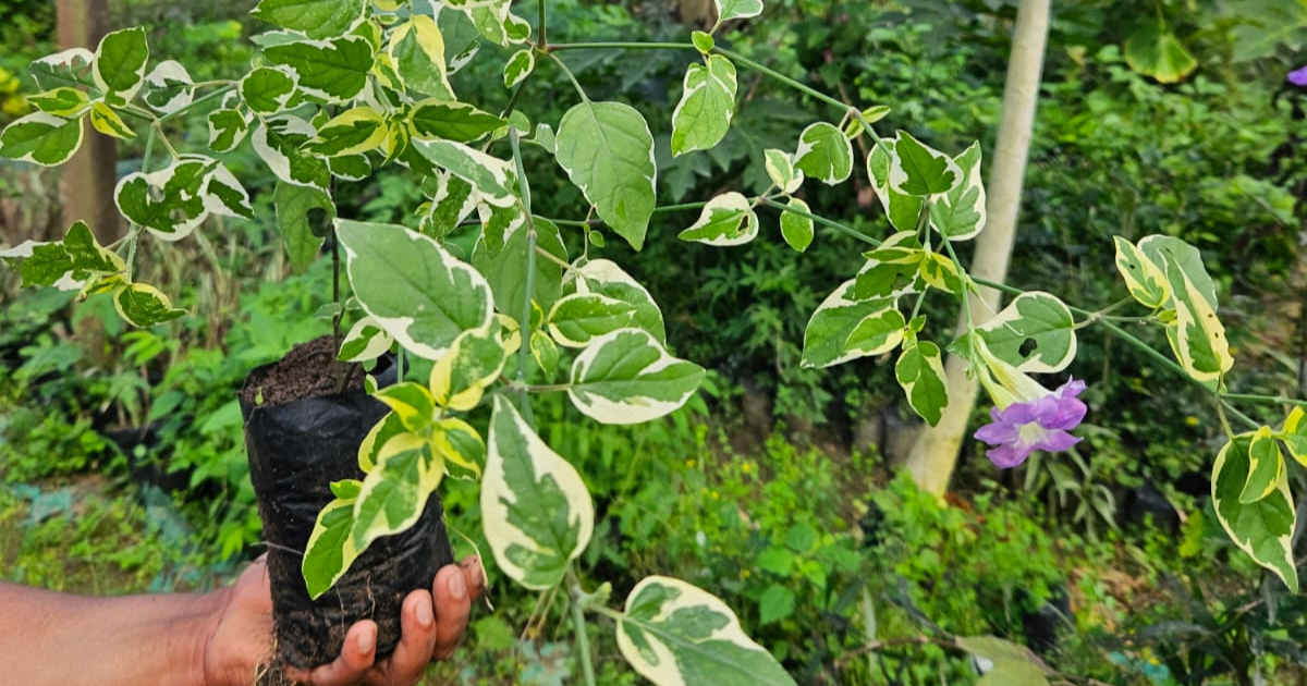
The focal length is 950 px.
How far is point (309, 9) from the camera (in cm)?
30.2
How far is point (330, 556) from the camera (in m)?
0.289
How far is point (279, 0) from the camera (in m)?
0.296
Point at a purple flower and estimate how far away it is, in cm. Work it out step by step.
Pixel: (1034, 425)
Endpoints: (986, 452), (1080, 401)
Apparent span = √((1080 − 986)² + (452 − 401)²) = 107 px
Real span ≈ 3.8 cm
Distance from the camera = focal length × real span ÷ apparent span = 950 × 3.8 ÷ 107 = 33.7 cm
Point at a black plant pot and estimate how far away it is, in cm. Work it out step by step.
Pixel: (298, 501)
Endpoints: (288, 354), (379, 654)
Apparent span = √((379 − 288)² + (654 − 354)²) = 313 px
Real span ≈ 15.2 cm
Distance from the camera = focal length × real span ÷ apparent span = 950 × 15.2 ÷ 313 = 46.1 cm
